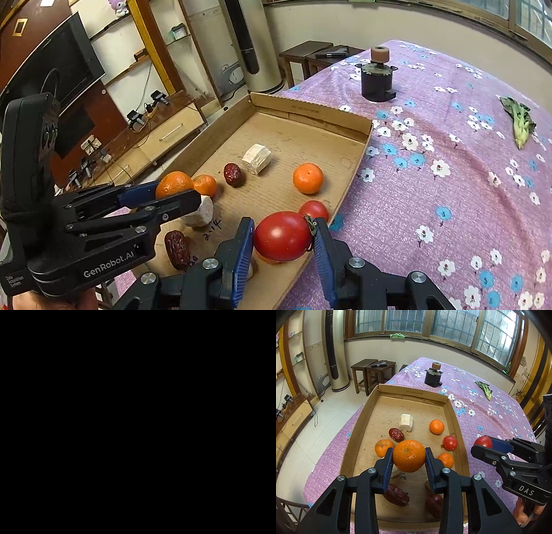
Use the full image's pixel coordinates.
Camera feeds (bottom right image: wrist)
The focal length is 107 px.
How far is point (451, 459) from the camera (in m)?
0.173
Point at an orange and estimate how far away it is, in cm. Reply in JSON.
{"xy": [409, 456], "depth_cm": 10.0}
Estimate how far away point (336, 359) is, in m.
1.142
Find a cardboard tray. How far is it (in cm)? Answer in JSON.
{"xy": [414, 391], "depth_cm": 27.8}
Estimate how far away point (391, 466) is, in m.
0.096
